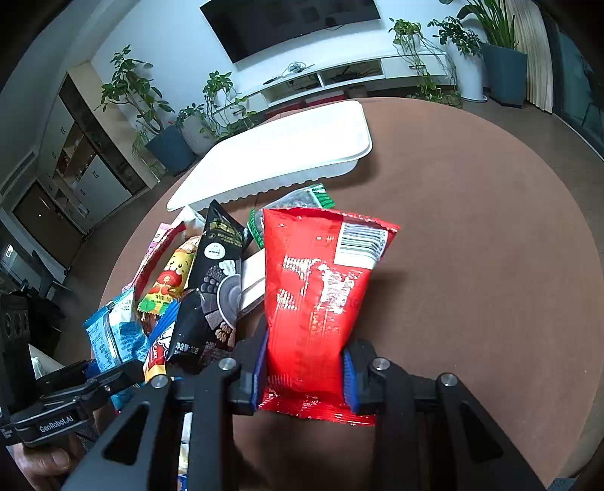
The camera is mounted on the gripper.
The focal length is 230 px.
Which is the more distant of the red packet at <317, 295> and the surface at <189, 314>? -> Farther: the surface at <189, 314>
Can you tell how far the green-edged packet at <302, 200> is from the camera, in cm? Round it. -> Roughly 20 centimetres.
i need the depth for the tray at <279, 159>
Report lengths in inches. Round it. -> The camera is 12 inches from the tray at <279, 159>.
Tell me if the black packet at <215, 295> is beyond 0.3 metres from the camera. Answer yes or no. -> no
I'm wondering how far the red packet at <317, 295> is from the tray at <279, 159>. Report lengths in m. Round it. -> Close to 0.28 metres.
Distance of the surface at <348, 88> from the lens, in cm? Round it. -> That's 157 centimetres.
